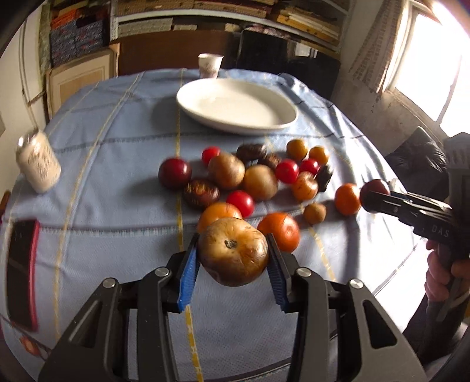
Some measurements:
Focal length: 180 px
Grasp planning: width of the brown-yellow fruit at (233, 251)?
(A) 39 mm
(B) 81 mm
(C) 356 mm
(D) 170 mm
(A)
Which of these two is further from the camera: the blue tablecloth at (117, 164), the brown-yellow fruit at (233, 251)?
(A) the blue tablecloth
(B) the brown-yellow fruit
(A)
